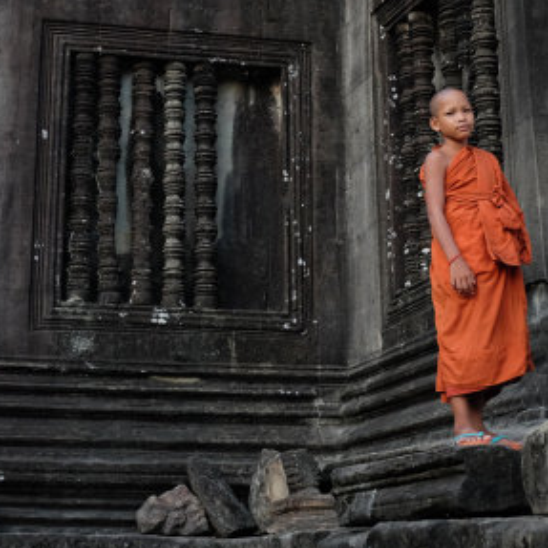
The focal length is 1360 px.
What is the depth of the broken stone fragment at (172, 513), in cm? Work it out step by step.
Endpoints: (134, 519), (208, 520)
Real span: about 37.6 cm
Span in the image = sqrt((208 - 134)^2 + (520 - 519)^2) = 74 px
Depth = focal length * real span / span in the image = 1360 * 37.6 / 74 = 691.0 cm
